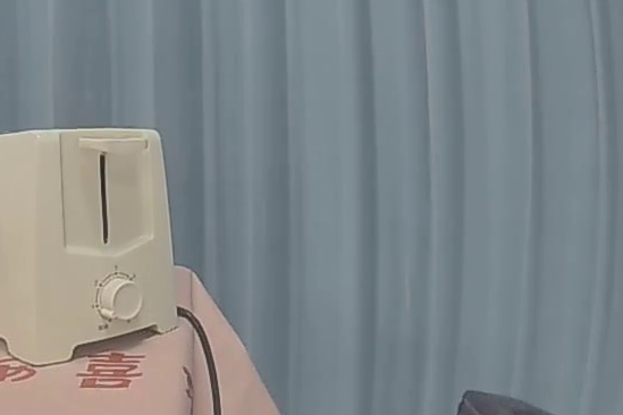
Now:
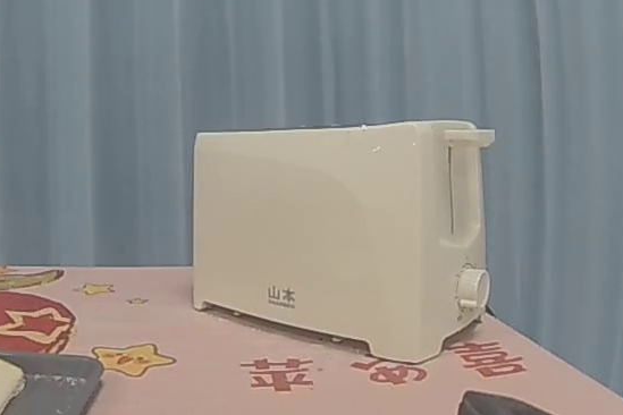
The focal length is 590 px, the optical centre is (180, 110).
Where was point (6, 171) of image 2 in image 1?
out of view
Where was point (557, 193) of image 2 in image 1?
[447, 200]
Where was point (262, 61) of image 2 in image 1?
[136, 68]
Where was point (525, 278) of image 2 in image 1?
[415, 288]
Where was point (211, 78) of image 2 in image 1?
[87, 84]
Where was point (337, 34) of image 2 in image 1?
[213, 38]
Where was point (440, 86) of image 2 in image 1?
[321, 93]
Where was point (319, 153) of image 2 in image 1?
out of view
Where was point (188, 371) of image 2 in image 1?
out of view
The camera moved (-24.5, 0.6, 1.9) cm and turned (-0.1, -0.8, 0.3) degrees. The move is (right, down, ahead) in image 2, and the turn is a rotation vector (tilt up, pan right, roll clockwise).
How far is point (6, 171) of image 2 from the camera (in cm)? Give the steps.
Same point in image 1: out of view, so can't triangulate
Estimated depth ≈ 120.4 cm
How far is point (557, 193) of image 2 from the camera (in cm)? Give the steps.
Same point in image 1: (447, 200)
Lens distortion: too large to triangulate
Estimated depth ≈ 116.7 cm
